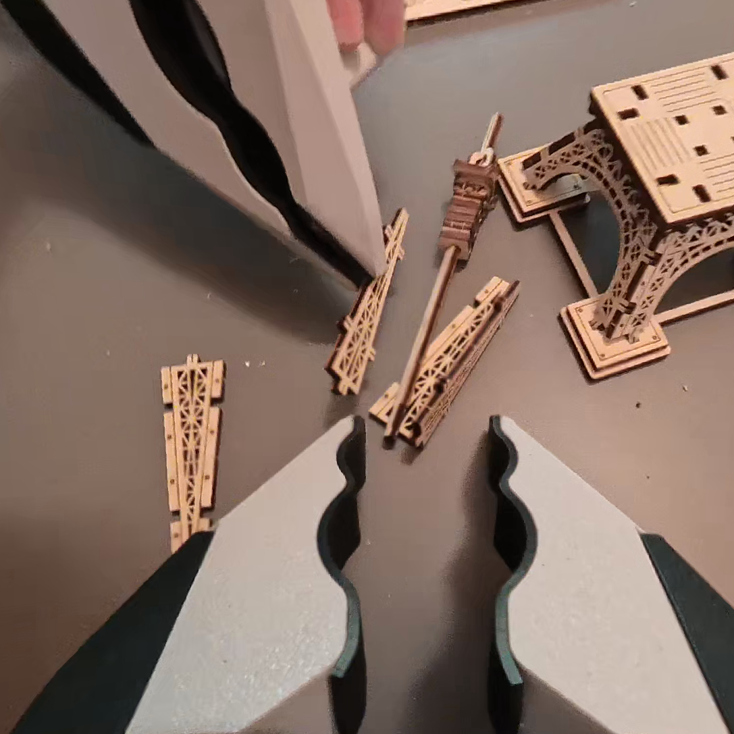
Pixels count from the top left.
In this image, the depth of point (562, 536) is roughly 8.5 centimeters.
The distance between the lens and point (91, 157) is 22.6 centimeters.
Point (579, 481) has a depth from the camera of 9.9 centimeters.
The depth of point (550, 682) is 6.0 centimeters.
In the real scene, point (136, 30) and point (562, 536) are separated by 14.8 centimeters, point to point.
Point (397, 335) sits 17.4 centimeters from the camera.
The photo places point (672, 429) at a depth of 14.6 centimeters.
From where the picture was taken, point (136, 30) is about 15.0 centimeters away.
